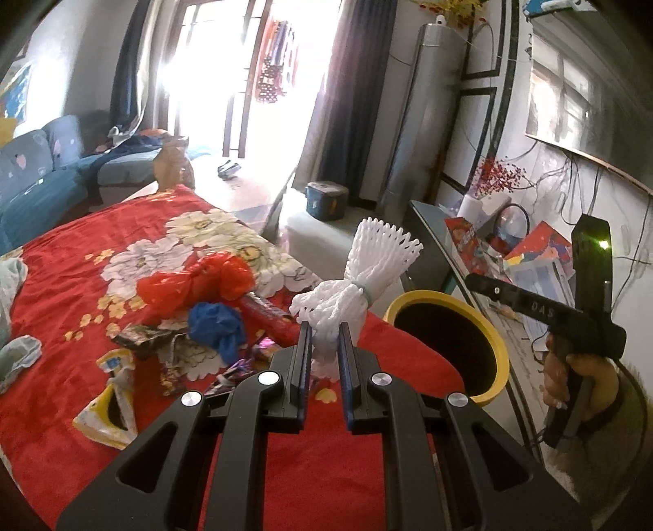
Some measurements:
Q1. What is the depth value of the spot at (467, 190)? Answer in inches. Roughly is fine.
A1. 55

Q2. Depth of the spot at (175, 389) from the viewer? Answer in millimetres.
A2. 185

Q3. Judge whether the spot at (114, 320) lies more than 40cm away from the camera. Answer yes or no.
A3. No

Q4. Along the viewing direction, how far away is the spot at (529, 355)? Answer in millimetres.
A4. 477

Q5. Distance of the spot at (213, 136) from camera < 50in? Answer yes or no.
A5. No

